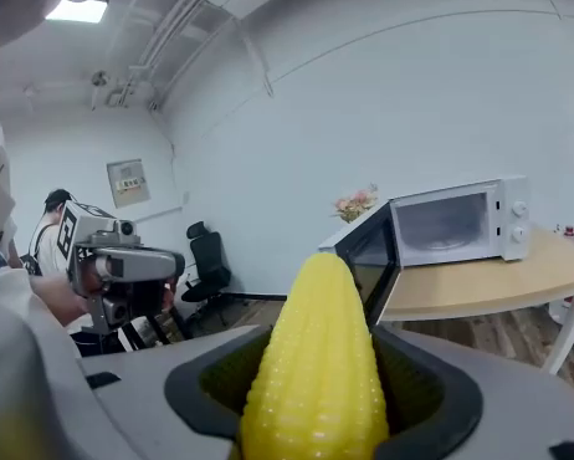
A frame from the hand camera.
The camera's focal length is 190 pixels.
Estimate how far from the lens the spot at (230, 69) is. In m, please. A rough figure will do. ~1.64 m
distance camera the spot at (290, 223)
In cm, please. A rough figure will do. ~175 cm
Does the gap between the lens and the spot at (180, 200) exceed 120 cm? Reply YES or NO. YES
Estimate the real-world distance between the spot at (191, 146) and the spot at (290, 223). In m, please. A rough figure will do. ~1.69 m
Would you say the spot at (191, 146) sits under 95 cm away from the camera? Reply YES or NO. NO
